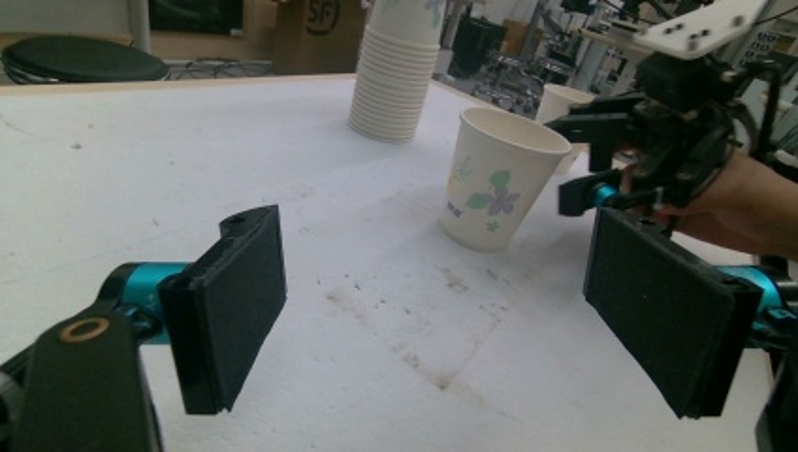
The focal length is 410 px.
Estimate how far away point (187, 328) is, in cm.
6.5
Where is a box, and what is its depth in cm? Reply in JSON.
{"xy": [320, 25], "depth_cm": 249.9}
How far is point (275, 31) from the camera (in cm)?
267.2
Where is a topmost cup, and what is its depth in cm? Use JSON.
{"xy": [405, 19], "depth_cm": 34.9}
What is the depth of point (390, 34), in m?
0.358
